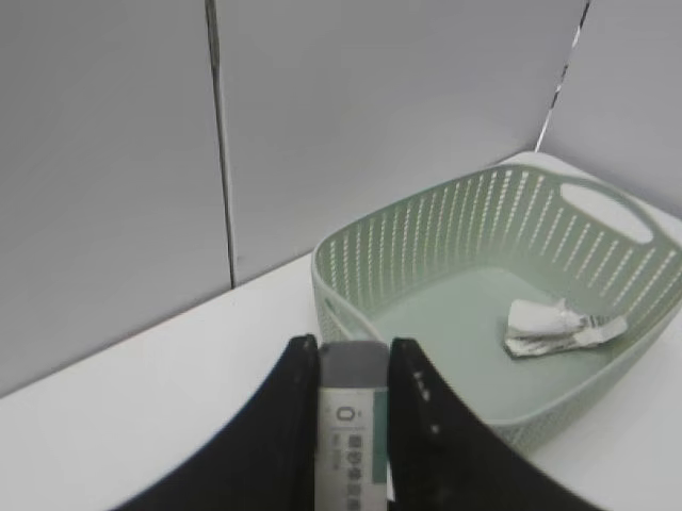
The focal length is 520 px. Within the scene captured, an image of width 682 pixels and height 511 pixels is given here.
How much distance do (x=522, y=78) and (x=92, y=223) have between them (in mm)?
419

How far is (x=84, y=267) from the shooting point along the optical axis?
0.969ft

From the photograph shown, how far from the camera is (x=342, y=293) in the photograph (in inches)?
13.38

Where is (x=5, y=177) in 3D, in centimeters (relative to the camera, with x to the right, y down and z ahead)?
(-15.3, -2.7, 24.1)

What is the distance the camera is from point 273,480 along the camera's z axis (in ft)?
0.22

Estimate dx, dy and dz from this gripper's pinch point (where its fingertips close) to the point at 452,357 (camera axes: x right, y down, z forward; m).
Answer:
(0.074, 0.048, 0.240)

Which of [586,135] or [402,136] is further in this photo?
[586,135]

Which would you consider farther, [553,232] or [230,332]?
[553,232]

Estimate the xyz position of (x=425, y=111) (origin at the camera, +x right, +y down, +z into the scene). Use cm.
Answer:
(7.1, -10.5, 43.8)

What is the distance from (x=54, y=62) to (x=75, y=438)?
199mm

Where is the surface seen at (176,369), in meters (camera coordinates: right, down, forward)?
(-0.103, 0.084, 0.330)

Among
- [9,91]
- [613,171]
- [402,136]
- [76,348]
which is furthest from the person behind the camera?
[613,171]

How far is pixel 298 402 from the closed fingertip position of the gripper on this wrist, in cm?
3.4

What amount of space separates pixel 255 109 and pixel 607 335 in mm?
276

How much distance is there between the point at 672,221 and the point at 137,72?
1.606 ft

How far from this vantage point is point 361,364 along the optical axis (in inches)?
4.05

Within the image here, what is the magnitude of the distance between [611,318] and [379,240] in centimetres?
17.4

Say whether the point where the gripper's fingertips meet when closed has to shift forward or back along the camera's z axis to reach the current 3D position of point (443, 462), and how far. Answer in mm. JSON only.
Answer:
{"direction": "back", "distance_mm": 48}

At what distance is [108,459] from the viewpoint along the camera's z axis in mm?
285

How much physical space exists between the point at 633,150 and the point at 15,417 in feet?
1.88

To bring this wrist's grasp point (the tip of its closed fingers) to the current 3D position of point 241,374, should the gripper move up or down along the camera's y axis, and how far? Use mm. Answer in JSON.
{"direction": "down", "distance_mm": 51}

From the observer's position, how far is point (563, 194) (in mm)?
381

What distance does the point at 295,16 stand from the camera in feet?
0.99

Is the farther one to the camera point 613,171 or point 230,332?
point 613,171

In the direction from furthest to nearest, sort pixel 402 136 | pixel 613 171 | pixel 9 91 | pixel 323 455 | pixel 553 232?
pixel 613 171
pixel 402 136
pixel 553 232
pixel 9 91
pixel 323 455

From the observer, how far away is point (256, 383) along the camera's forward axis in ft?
1.07

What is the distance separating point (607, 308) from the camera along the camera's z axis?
1.229 ft
